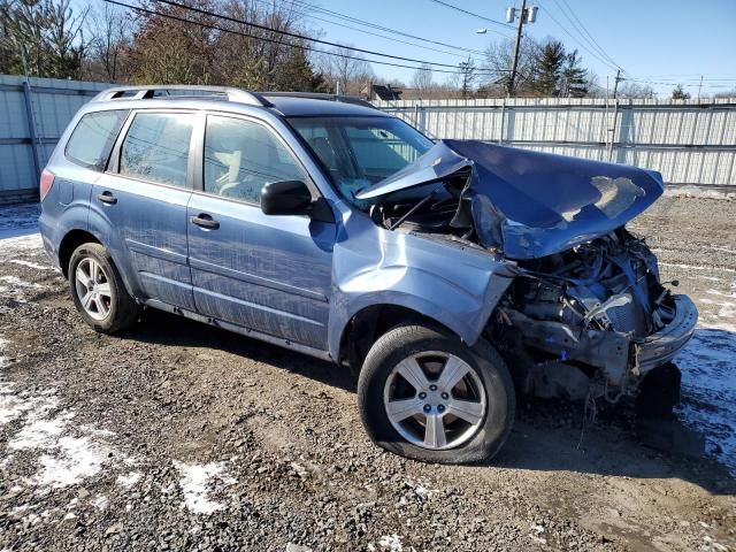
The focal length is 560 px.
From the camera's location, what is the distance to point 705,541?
8.30 ft

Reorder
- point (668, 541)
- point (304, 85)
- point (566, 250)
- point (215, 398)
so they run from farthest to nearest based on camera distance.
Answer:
point (304, 85), point (215, 398), point (566, 250), point (668, 541)

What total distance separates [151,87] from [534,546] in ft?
13.5

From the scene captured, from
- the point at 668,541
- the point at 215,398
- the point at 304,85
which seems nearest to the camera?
the point at 668,541

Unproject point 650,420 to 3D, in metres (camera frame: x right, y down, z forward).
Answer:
(1.69, 0.86, 3.32)

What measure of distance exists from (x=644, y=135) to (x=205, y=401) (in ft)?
47.7

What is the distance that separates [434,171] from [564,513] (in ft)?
6.08

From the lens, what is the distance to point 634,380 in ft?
9.46

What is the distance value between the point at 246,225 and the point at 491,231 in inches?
60.4

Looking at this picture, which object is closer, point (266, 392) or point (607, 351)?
point (607, 351)

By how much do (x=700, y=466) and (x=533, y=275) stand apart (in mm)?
1443

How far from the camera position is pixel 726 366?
168 inches

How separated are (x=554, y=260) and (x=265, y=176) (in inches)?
73.9

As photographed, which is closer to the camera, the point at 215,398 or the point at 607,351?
the point at 607,351

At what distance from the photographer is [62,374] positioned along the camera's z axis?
4059 millimetres

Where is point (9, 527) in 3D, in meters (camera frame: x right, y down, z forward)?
(-1.63, 1.14, 2.53)

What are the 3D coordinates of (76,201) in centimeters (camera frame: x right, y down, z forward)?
(-238, -60, 454)

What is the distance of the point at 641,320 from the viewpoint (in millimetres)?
3254

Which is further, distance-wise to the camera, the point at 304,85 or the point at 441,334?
the point at 304,85

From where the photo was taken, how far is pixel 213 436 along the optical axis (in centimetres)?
331

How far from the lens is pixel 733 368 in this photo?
4.24 metres

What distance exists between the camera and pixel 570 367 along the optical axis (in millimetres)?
2936

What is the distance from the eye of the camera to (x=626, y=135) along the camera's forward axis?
14.9 meters
